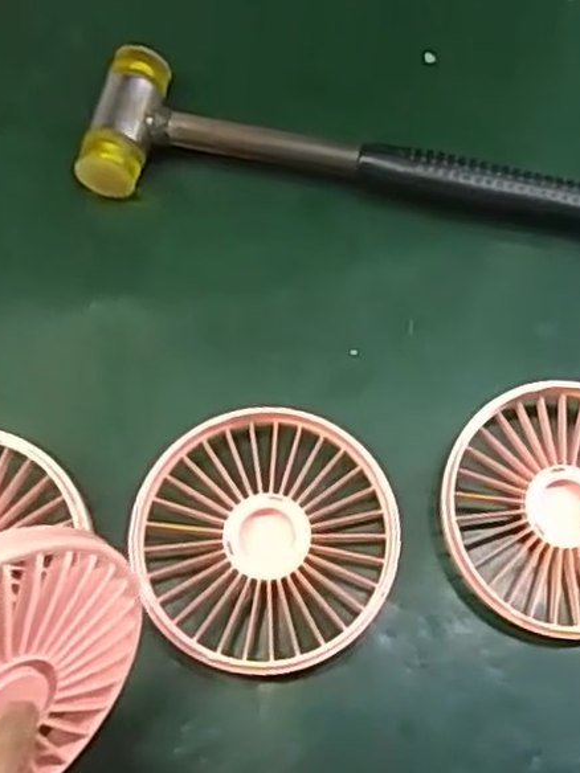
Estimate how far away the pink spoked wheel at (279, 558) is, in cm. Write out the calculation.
Endpoints: (127, 541), (400, 541)
Real span ~ 9.5 cm
Span in pixels = 400 - 127 = 273 px
Focal length ~ 890 px
Distance from the camera = focal length * real span / span in pixels = 890 * 9.5 / 273 = 31.0 cm
